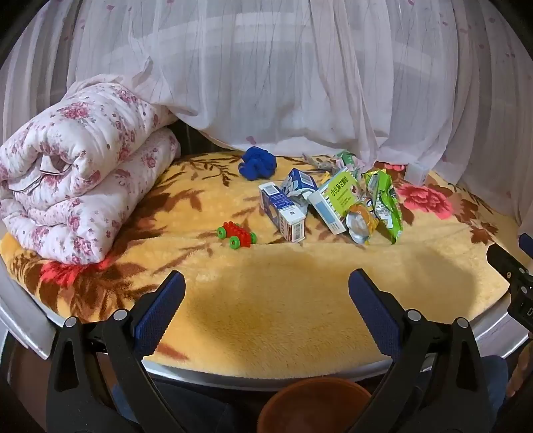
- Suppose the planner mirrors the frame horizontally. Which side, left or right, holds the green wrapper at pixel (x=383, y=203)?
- left
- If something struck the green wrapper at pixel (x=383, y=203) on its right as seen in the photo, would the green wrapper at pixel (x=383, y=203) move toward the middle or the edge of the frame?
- the middle
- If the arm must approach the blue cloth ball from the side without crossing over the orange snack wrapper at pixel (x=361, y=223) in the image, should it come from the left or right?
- left
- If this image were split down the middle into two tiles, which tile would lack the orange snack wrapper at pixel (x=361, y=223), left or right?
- left
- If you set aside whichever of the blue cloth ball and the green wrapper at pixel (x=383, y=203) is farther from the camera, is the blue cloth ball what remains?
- no
